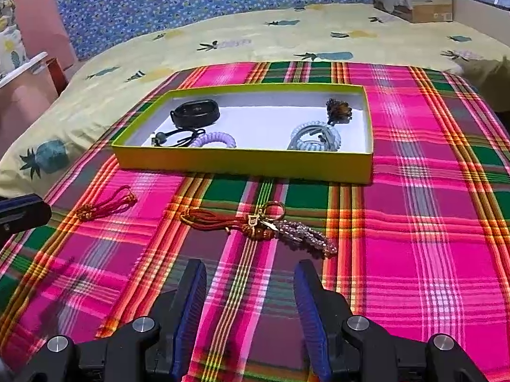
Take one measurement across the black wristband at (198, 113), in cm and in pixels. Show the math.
Physical size ≈ 6.4 cm
Opposite edges: (171, 118), (219, 110)
Apparent size = sqrt((219 - 171)^2 + (118 - 110)^2) = 49 px
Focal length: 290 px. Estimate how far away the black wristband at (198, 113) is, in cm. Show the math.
Depth = focal length * physical size / apparent size = 290 * 6.4 / 49 = 37.9 cm
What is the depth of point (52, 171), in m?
0.641
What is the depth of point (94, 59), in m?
1.204
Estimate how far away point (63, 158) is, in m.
0.632
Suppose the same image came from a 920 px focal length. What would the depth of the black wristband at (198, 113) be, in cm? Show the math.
Depth = focal length * physical size / apparent size = 920 * 6.4 / 49 = 120.2 cm
